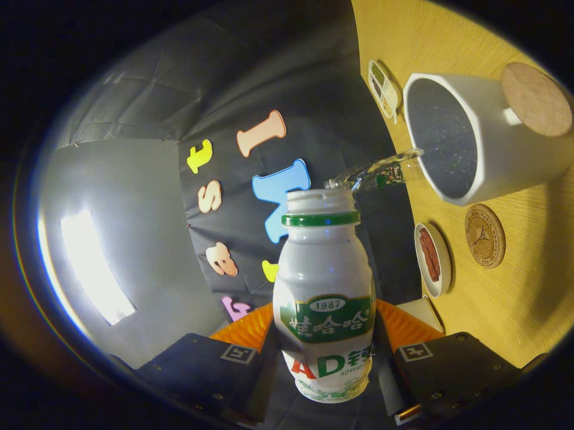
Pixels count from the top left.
The estimated depth of the little packet at (383, 90) from the camera is 32.9cm.
The small white dish at (433, 260) appears at a camera distance of 29.5cm.
The distance between the camera and the spot at pixel (240, 339) comes out to 8.1cm.
The range offset of the spot at pixel (178, 180) beyond the spot at pixel (497, 212) is 129.7cm.
In this photo, of the spot at pixel (268, 254) and the spot at pixel (226, 309), the one closer to the camera is the spot at pixel (268, 254).
Along the camera's viewing axis, the spot at pixel (274, 258) is 94.9cm out.
A string stretched from the spot at pixel (226, 309) to the spot at pixel (268, 254) would measure 68.9cm.
